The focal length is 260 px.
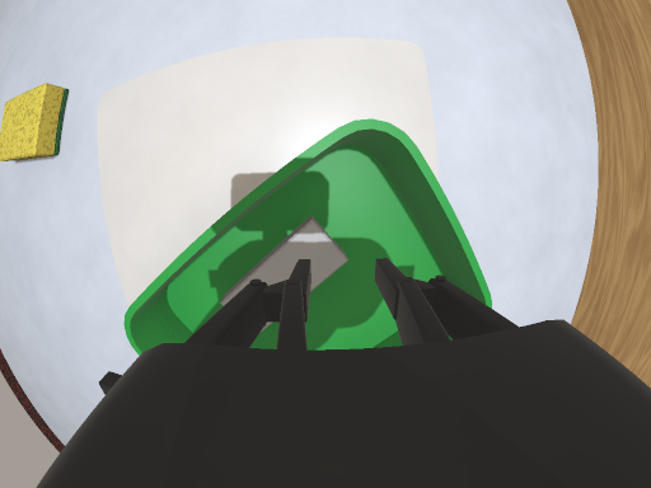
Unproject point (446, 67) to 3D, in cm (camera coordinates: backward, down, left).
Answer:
(-15.3, -13.7, -9.4)

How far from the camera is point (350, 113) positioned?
15.9 cm

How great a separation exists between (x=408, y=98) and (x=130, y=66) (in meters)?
0.22

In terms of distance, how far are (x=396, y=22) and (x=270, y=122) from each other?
0.419 ft

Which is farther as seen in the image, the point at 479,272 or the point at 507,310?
the point at 507,310

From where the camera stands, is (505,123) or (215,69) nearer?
(215,69)

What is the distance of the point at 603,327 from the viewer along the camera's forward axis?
251 mm

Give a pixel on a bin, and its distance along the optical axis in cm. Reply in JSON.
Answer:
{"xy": [350, 215], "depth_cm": 17.3}

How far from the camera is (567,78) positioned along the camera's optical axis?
0.15 meters

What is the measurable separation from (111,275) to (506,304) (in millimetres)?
372

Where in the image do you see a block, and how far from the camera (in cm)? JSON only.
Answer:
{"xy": [289, 254], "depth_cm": 15.5}

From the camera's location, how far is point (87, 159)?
0.14 m

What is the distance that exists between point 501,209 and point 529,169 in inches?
2.06

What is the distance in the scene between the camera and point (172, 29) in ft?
0.42

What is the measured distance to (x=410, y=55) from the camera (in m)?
0.15

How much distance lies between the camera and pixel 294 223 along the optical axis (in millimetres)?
171

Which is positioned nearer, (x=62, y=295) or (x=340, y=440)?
(x=340, y=440)

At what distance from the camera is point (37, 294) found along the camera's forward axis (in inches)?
6.59

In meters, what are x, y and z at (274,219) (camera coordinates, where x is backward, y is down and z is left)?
(-0.169, -0.016, 0.034)
